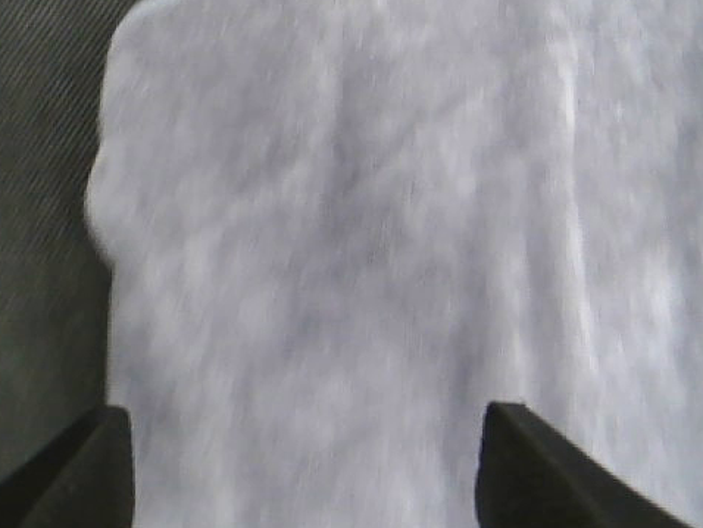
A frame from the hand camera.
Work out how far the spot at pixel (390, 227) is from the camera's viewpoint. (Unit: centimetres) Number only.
24.3
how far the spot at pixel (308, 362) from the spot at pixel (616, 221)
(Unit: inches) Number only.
4.6
